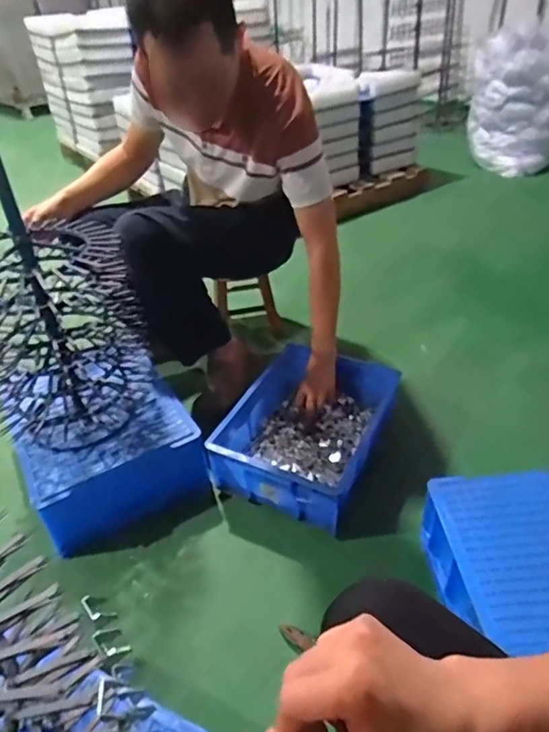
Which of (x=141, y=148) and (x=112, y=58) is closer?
(x=141, y=148)

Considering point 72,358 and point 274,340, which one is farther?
point 274,340

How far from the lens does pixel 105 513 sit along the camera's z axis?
99.7cm

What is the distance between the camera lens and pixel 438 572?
2.933ft

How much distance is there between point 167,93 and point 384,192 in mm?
1404

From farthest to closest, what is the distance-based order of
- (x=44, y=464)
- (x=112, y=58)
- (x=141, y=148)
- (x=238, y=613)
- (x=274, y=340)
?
(x=112, y=58) > (x=274, y=340) > (x=141, y=148) > (x=44, y=464) > (x=238, y=613)

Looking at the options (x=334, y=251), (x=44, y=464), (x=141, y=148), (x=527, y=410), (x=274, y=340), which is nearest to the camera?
(x=44, y=464)

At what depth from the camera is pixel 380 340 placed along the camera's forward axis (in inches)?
58.35

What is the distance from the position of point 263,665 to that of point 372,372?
25.11 inches

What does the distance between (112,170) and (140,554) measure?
87.3 cm

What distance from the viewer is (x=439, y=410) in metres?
1.44

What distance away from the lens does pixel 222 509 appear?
1092 mm

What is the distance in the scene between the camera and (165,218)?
1.11 m

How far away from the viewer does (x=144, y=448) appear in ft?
3.34

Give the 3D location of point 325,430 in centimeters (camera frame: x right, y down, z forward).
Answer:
(11.9, 15.0, 119.4)

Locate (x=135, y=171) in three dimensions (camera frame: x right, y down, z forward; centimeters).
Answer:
(-33.8, -47.3, 124.0)

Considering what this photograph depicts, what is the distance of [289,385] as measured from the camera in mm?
1265

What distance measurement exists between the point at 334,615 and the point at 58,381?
2.198 ft

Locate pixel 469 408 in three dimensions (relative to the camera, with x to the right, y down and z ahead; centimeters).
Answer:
(53.8, 11.6, 140.4)

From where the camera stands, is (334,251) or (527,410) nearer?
(334,251)

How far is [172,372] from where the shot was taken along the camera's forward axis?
1358 mm

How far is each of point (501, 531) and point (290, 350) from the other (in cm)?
62.1

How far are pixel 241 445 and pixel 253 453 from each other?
3.4 centimetres
